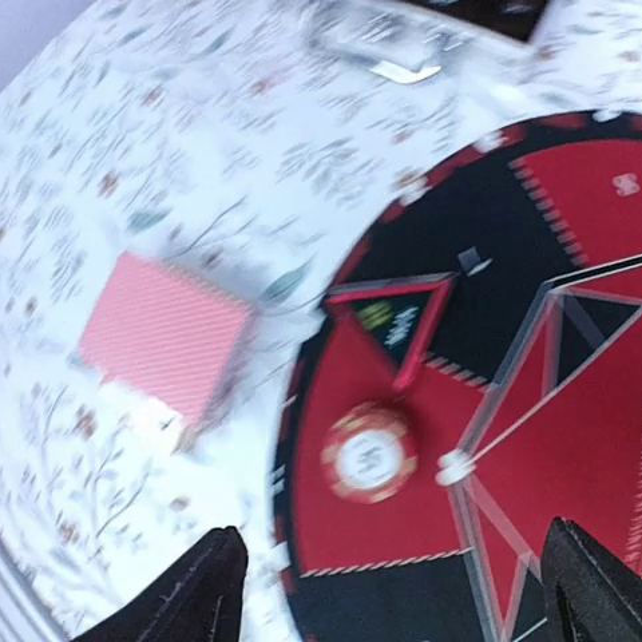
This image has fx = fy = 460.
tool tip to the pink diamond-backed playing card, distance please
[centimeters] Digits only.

16.8

